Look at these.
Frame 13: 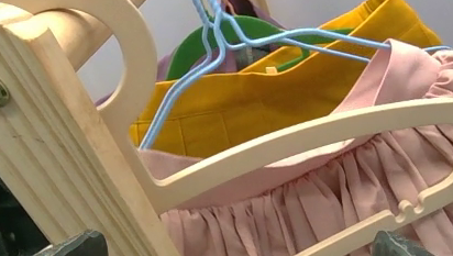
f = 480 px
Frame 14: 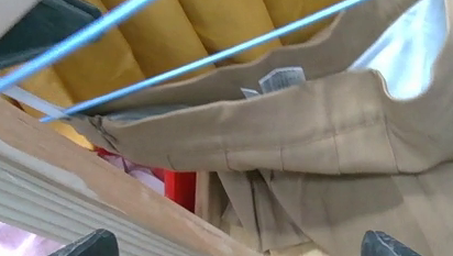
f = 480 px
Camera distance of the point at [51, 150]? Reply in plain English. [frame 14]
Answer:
The point at [51, 150] has a depth from the camera of 15.1 cm.
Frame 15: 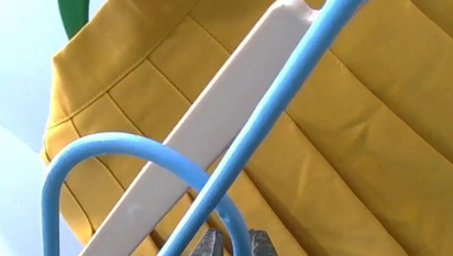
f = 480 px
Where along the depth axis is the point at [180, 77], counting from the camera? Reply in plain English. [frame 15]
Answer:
The point at [180, 77] lies at roughly 31.3 cm from the camera.
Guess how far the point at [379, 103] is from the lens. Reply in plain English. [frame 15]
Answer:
The camera is separated from the point at [379, 103] by 28.5 cm.
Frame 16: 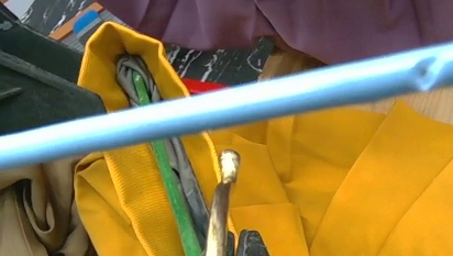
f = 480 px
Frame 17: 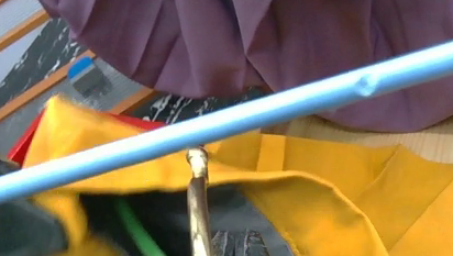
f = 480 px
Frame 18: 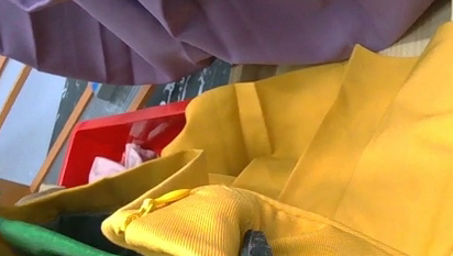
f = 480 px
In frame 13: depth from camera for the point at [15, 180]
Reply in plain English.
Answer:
The distance from the camera to the point at [15, 180] comes out to 19.6 cm.
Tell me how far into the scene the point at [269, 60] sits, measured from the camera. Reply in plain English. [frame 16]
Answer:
The distance between the lens and the point at [269, 60] is 46.5 cm.
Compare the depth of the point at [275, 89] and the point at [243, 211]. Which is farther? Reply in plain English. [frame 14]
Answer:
Of the point at [275, 89] and the point at [243, 211], the one with the larger depth is the point at [243, 211].
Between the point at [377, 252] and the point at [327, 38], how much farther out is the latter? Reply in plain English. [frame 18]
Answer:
Along the optical axis, the point at [327, 38] is offset behind the point at [377, 252] by 23.2 cm.
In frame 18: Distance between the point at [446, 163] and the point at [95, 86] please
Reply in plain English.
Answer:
The distance of the point at [446, 163] from the point at [95, 86] is about 59.2 cm.
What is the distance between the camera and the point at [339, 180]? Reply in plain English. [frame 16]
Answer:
Measured from the camera, the point at [339, 180] is 40.2 cm away.
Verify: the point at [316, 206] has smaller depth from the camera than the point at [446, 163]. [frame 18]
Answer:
No
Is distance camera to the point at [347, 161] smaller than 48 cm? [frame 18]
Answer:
Yes
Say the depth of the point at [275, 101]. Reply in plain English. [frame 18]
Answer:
The depth at the point at [275, 101] is 44.1 cm.
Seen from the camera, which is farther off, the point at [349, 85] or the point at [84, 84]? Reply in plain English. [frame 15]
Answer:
In terms of distance to the camera, between the point at [349, 85] and the point at [84, 84] the larger belongs to the point at [84, 84].
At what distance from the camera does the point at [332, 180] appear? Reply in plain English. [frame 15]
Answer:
The point at [332, 180] is at a depth of 30.8 cm.
